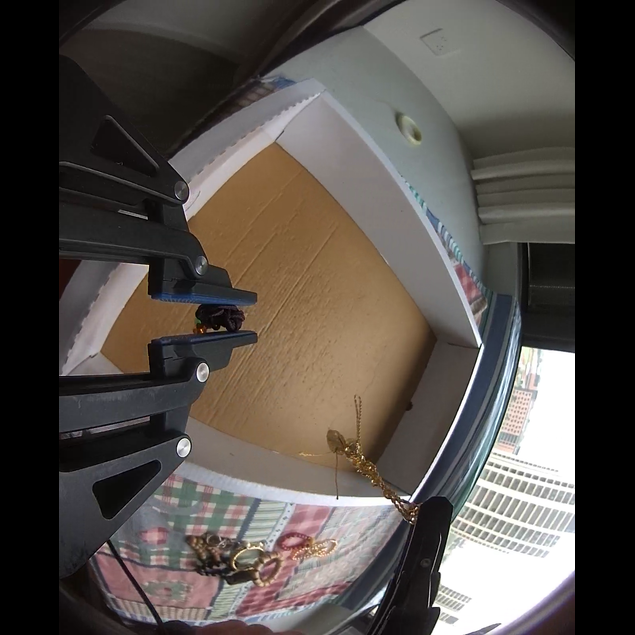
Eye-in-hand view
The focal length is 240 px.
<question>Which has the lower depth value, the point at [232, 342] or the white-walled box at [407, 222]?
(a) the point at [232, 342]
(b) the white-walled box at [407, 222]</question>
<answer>a</answer>
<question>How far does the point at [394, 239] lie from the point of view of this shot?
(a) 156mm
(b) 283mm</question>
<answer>b</answer>
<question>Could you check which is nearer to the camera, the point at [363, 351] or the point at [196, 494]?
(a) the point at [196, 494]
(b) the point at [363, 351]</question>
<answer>a</answer>
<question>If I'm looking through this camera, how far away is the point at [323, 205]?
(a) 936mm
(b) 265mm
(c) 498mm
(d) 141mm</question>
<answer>b</answer>
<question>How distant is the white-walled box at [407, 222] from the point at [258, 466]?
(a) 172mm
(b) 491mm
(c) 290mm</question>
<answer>c</answer>
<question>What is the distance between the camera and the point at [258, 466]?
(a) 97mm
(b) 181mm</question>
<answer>b</answer>
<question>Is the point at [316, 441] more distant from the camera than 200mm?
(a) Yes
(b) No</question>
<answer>a</answer>
